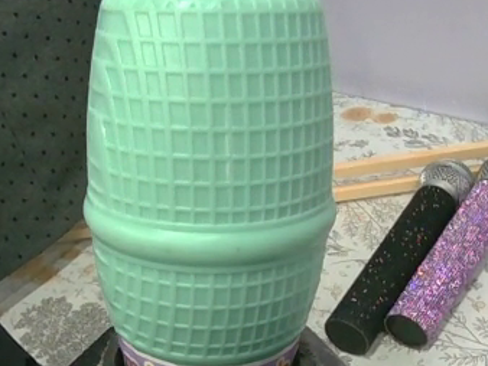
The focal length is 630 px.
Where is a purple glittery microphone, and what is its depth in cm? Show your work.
Position in the image: (417, 316)
Endpoints: (442, 237), (482, 263)
Size in pixels = √((482 − 442)² + (263 − 237)²) = 48 px
Physical size ≈ 3.8 cm
Depth = focal length × physical size ÷ size in pixels = 630 × 3.8 ÷ 48 = 49.9 cm
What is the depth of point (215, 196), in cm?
9.2
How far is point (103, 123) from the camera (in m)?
0.095
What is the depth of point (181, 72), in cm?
8.6
